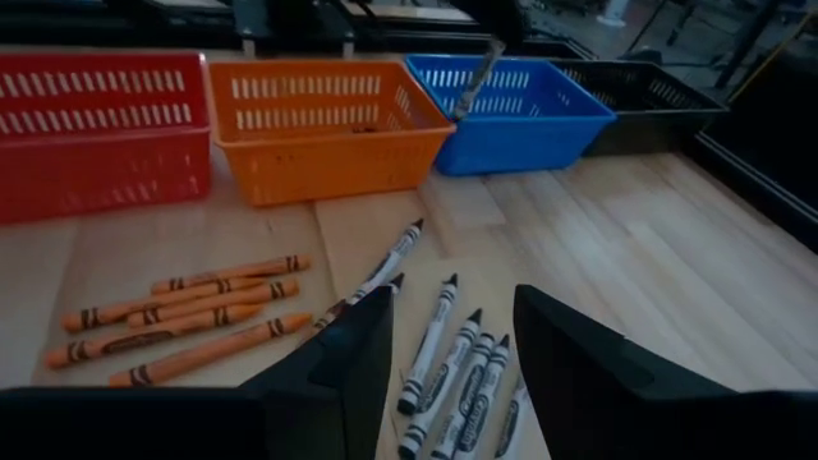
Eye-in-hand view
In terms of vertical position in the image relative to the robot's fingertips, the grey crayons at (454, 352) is further down.
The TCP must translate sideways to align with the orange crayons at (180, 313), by 12.8 cm left.
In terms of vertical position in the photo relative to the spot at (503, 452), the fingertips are further up.
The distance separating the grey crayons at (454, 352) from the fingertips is 11.7 cm.
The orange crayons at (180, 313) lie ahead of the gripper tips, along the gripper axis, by 8.3 cm.
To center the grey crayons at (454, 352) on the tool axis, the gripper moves 1.1 cm right and 8.0 cm down.
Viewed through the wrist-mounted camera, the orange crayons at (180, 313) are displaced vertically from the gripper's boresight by 5.6 cm down.
